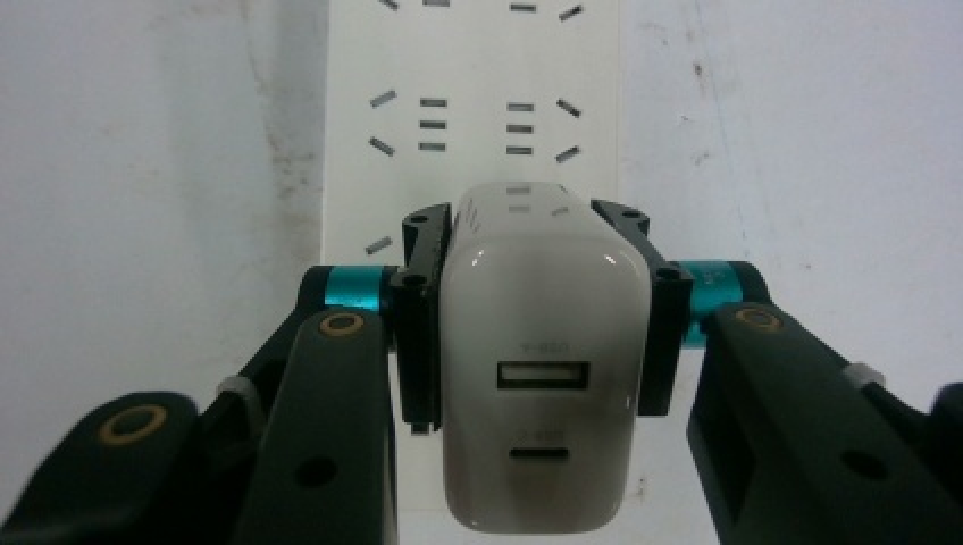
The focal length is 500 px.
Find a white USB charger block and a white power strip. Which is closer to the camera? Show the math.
White USB charger block: at (546, 289), depth: about 7.6 cm
White power strip: at (475, 82), depth: about 14.2 cm
Comparison: 7.6 < 14.2
Closer: white USB charger block
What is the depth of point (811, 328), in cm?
18.0
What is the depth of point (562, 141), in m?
0.144
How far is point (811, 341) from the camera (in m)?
0.072
